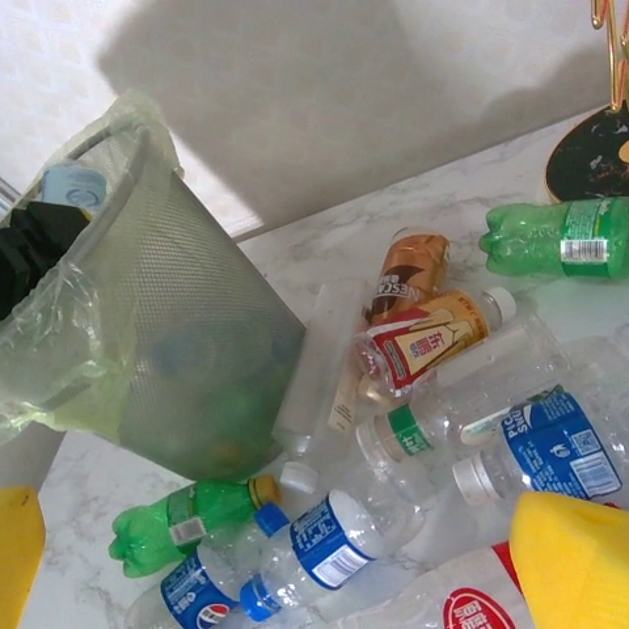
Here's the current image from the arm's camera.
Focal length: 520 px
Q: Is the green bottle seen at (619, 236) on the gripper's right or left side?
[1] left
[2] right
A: 2
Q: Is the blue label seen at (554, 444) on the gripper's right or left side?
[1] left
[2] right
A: 2
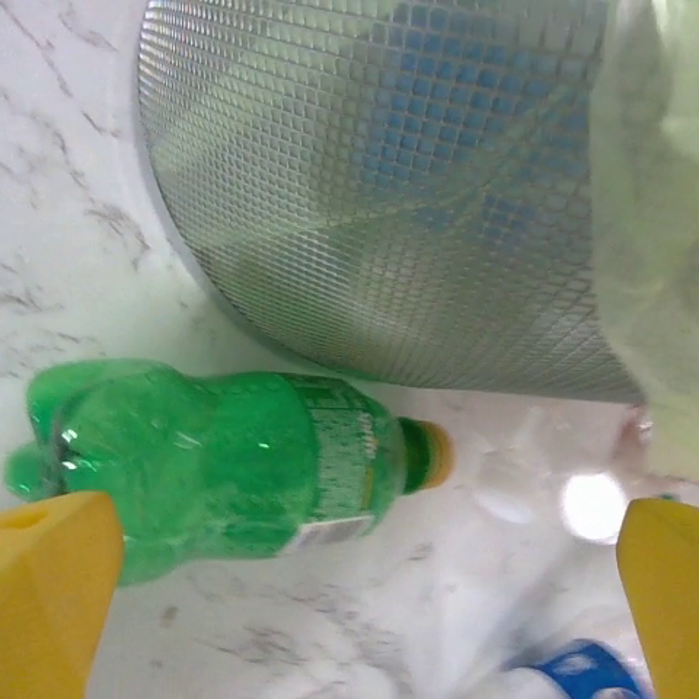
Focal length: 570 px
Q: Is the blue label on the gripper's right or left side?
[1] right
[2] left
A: 1
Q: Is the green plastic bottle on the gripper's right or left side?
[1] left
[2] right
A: 1
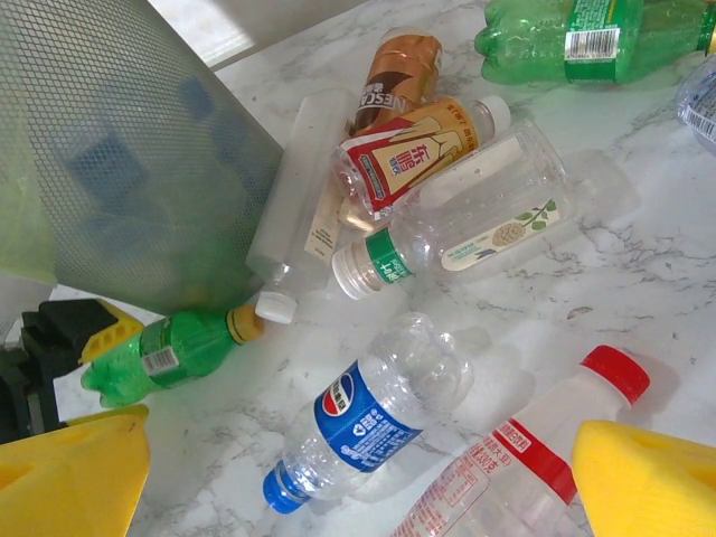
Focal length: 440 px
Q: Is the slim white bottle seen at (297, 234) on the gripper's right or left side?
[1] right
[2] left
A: 2
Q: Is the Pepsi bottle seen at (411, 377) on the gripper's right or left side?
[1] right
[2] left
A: 1
